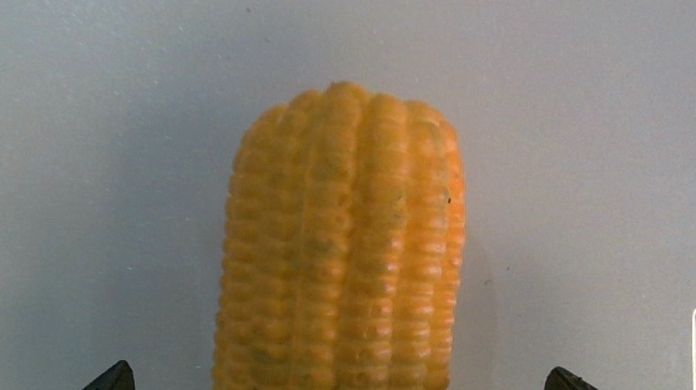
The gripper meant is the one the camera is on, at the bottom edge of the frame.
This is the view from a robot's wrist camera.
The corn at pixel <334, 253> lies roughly 29 mm from the fingertips.
